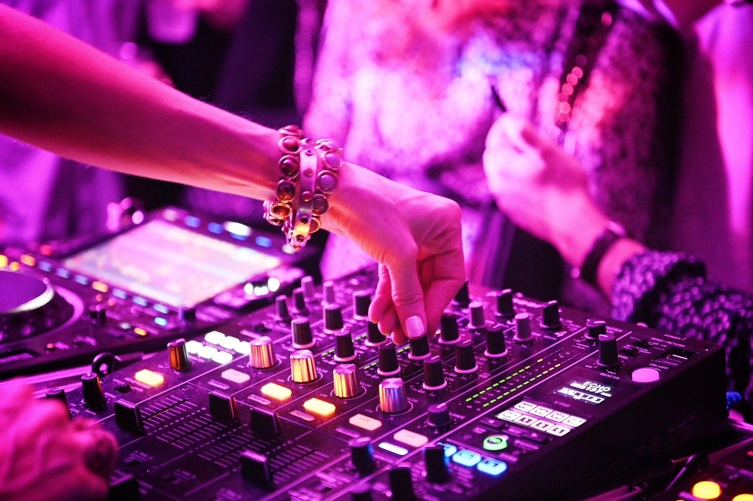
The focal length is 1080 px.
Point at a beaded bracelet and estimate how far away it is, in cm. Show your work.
Position in the image: (303, 185)
Opposite edges: (291, 247), (311, 140)
Size in pixels = √((311 − 291)² + (247 − 140)²) = 109 px
True size ≈ 6.3 cm
Distance = focal length × true size ÷ size in pixels = 1080 × 6.3 ÷ 109 = 62.4 cm
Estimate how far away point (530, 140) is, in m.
0.866
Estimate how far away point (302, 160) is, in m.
0.623
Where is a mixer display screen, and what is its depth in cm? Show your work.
Position in the image: (171, 264)
Opposite edges: (66, 261), (278, 265)
Size in pixels = √((278 − 66)² + (265 − 261)²) = 212 px
True size ≈ 16.8 cm
Distance = focal length × true size ÷ size in pixels = 1080 × 16.8 ÷ 212 = 85.6 cm
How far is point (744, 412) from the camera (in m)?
0.594
